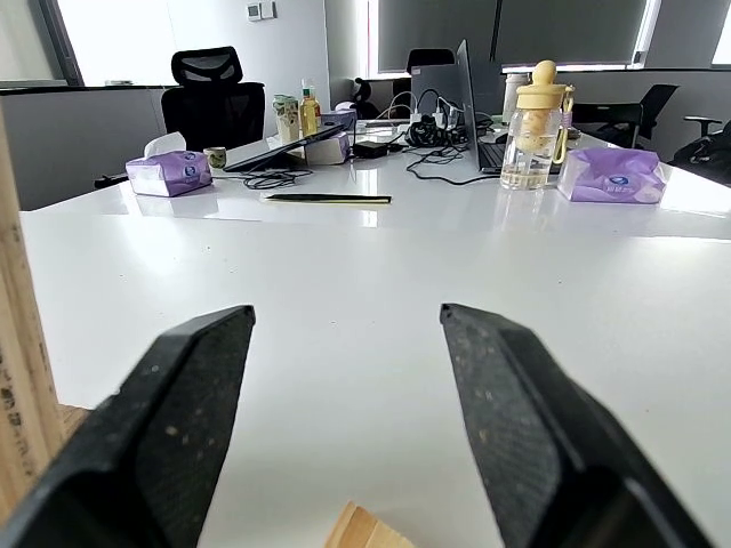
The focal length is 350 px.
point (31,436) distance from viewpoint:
5 inches
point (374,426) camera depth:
8 inches
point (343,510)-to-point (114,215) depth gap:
16 inches
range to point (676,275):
13 inches
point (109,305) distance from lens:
12 inches
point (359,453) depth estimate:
7 inches
